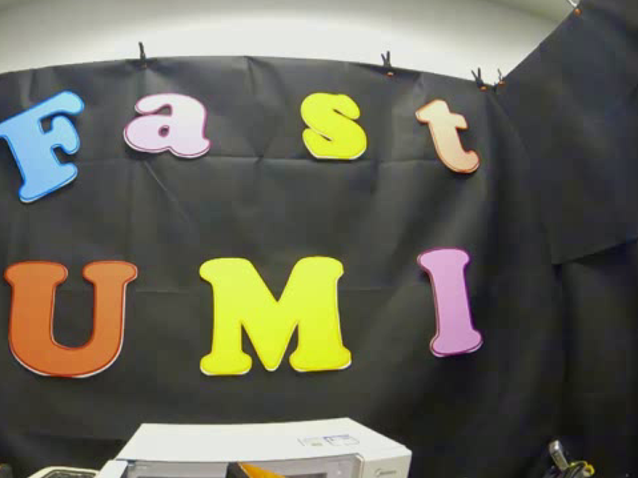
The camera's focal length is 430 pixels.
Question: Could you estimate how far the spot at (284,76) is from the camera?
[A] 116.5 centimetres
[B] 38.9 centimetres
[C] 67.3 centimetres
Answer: A

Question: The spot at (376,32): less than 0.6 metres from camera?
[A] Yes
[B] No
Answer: B

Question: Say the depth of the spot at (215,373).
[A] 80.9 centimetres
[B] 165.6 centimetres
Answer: A

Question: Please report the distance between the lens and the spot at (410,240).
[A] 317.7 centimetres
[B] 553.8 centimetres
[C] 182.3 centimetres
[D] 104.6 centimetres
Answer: D

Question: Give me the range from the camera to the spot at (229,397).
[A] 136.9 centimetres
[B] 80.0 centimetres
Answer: B

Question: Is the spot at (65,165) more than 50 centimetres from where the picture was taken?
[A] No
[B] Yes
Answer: B

